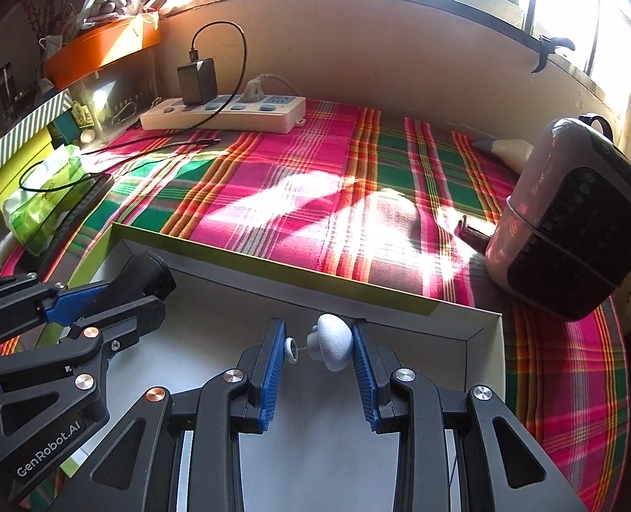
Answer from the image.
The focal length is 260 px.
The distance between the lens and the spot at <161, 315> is 11 cm.
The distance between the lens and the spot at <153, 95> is 39 cm.
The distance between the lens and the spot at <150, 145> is 28 cm.
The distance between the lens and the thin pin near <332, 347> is 10 cm.
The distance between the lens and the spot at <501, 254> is 14 cm.
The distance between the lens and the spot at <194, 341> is 13 cm.
